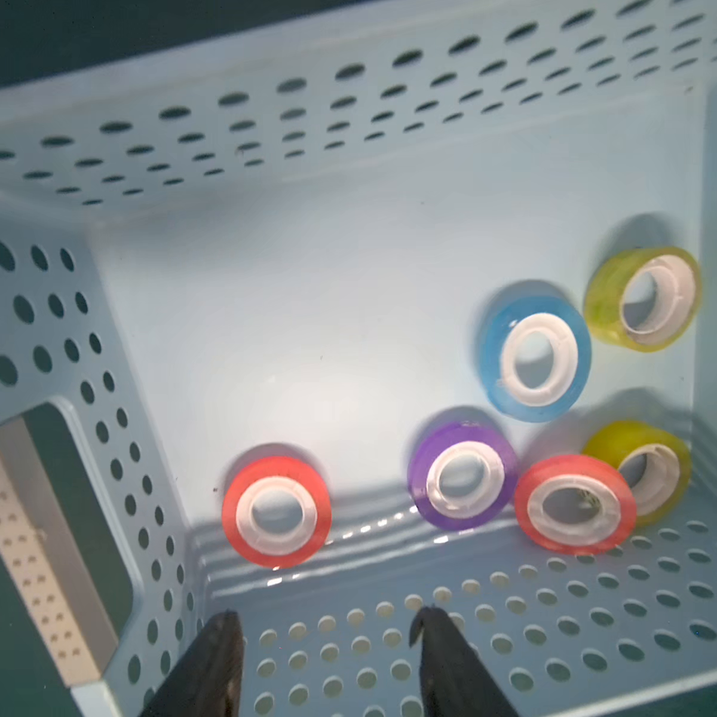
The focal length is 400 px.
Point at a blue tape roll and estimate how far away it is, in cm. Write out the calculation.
Position in the image: (532, 315)
Edges: (535, 296), (535, 422)
Size in pixels = 422 - 296 = 126 px
Real size: about 5.7 cm
Distance = focal length * real size / size in pixels = 400 * 5.7 / 126 = 18.1 cm
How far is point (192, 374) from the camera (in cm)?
18.5
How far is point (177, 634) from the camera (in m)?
0.176
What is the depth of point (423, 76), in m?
0.116
